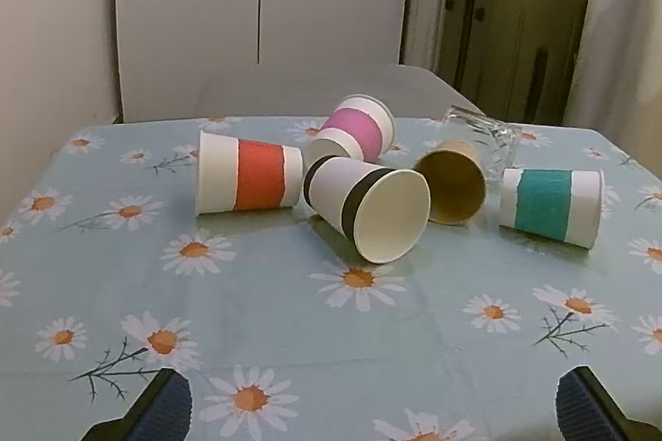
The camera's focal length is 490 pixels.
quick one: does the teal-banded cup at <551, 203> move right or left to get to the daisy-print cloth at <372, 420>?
left
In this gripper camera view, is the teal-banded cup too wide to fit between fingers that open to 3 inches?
no
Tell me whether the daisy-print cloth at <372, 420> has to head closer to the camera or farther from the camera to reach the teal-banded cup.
farther
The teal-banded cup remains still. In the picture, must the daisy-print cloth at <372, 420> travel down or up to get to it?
up
